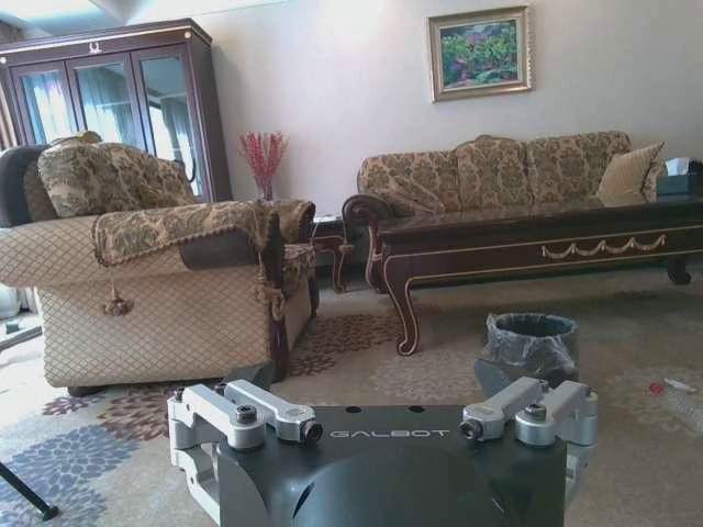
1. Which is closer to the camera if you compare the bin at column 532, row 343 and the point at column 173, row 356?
the bin at column 532, row 343
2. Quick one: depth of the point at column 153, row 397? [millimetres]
1554 mm
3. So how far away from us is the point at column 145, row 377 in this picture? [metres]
1.562 m
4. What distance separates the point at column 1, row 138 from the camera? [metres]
3.245 m
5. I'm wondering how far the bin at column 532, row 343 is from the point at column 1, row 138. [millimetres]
3977 mm
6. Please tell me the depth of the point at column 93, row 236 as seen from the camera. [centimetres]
136.0 cm
